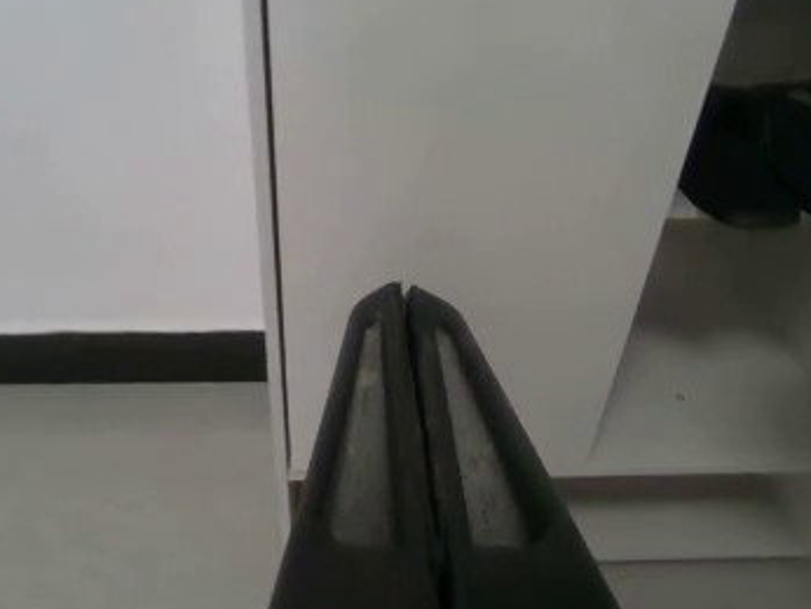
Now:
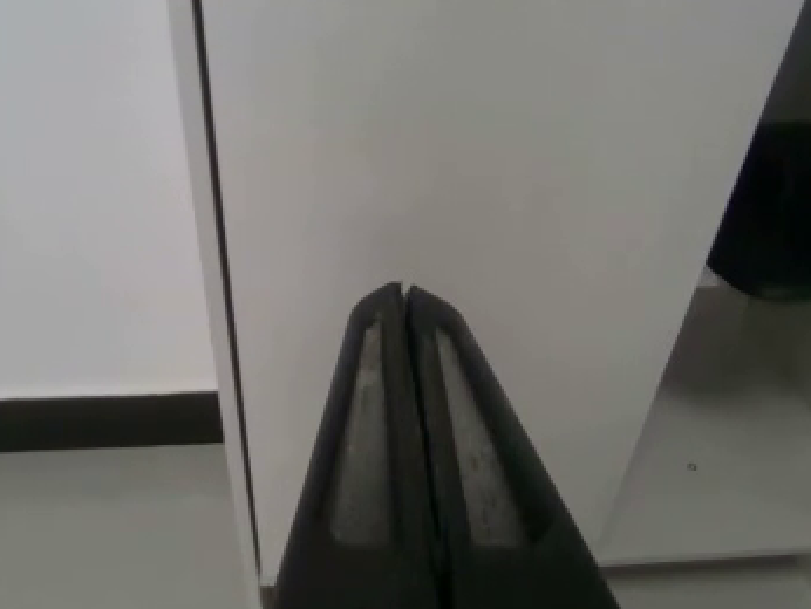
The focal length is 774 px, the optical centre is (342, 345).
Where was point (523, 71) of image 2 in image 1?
[522, 5]
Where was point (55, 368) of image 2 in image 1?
[105, 303]
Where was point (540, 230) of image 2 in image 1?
[536, 145]
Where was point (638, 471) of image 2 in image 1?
[630, 397]
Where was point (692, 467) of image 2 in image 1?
[679, 395]
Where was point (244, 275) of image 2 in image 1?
[291, 177]
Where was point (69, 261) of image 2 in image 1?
[123, 202]
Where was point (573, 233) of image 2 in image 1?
[564, 148]
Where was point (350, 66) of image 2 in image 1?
out of view
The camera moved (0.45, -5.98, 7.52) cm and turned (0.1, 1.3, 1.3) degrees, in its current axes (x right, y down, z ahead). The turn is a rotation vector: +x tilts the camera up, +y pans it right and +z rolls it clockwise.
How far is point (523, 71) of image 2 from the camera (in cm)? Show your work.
In image 1: (522, 5)
Lens distortion: small
Corrected for the turn = (522, 5) rotated by (-0.1, -1.3, -1.3) degrees = (496, 4)
Shift in y = 4 - 71 = -67 px
Pixels from centre = 4 - 345 = -341 px
Depth = (focal length * move down - pixels from centre * move ahead) / shift = (774 * (-5.98) - (-341) * 7.52) / (-67) = (-4628.52 - (-2564.32)) / (-67) = -2064.2 / (-67) = 30.8 cm
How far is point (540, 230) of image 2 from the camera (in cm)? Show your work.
In image 1: (536, 145)
Lens distortion: small
Corrected for the turn = (536, 145) rotated by (-0.1, -1.3, -1.3) degrees = (513, 143)
Shift in y = 143 - 230 = -87 px
Pixels from centre = 143 - 345 = -202 px
Depth = (focal length * move down - pixels from centre * move ahead) / shift = (774 * (-5.98) - (-202) * 7.52) / (-87) = (-4628.52 - (-1519.04)) / (-87) = -3109.48 / (-87) = 35.7 cm
